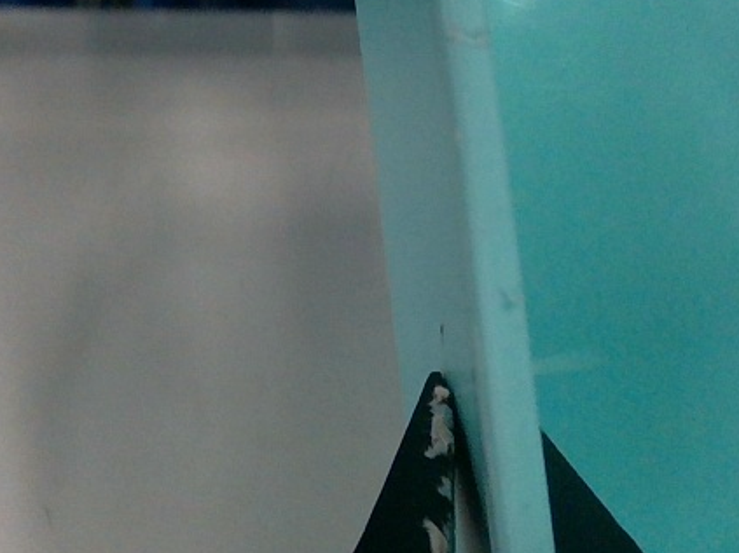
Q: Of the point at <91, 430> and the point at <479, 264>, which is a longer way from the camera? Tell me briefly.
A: The point at <91, 430>.
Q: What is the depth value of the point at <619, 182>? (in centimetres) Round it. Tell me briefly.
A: Roughly 17 cm from the viewpoint.
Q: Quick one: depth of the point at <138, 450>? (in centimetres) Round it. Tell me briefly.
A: About 28 cm from the camera.
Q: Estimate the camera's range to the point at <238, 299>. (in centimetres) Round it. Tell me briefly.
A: Maybe 30 cm.
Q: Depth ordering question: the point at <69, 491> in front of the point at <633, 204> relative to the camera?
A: No.
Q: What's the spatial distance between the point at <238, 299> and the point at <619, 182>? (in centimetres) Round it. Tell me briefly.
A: Approximately 18 cm.
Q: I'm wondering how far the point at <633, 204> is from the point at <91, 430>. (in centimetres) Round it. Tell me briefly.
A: Roughly 22 cm in a straight line.
